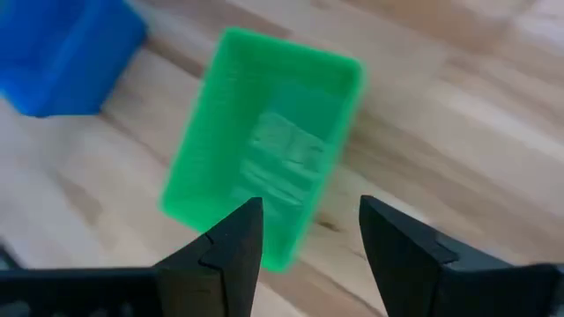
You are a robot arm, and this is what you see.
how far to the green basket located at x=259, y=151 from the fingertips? 175 millimetres.
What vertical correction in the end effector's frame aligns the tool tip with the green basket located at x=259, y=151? Down: 34 millimetres.
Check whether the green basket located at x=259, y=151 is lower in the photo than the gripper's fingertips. No.
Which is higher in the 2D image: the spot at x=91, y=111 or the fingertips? The spot at x=91, y=111.
